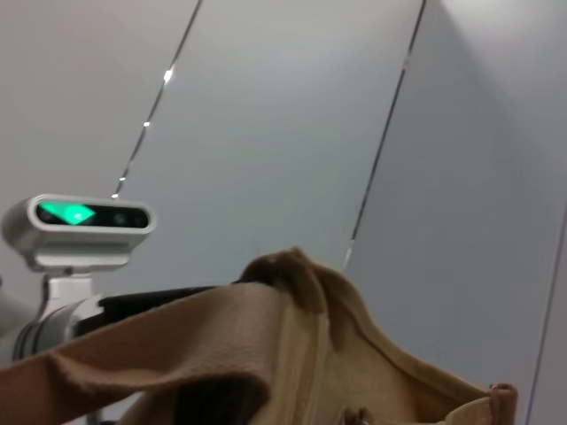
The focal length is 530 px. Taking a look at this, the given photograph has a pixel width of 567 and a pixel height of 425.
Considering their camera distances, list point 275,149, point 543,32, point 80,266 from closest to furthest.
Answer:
1. point 80,266
2. point 543,32
3. point 275,149

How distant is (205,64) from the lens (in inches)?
35.18

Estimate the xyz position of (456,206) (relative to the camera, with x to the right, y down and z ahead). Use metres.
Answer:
(0.242, -0.010, 0.781)

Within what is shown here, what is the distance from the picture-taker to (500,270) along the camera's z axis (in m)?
0.659

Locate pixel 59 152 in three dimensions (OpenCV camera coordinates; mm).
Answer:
(-329, -88, 775)

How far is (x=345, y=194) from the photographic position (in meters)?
1.007

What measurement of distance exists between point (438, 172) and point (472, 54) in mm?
219

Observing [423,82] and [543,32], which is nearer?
[543,32]

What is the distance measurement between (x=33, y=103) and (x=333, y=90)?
0.515 meters

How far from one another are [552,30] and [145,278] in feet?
2.252

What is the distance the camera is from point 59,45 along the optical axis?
787mm

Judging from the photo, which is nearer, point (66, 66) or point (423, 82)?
point (66, 66)

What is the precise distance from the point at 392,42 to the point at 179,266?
628mm

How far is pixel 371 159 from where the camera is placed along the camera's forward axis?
3.422 ft

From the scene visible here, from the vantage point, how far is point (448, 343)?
0.685 m

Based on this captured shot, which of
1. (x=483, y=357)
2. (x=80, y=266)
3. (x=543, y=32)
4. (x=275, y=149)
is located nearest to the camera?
(x=80, y=266)

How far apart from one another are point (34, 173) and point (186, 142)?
0.228 m

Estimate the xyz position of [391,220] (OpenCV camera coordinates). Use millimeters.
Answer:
(172, 11, 911)

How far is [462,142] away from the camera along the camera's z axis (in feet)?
2.729

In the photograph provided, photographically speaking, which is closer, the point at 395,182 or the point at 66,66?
the point at 66,66

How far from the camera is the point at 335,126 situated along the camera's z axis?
3.308ft

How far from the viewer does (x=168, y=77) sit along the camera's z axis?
0.861 meters

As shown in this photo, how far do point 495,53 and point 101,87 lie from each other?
0.611 meters
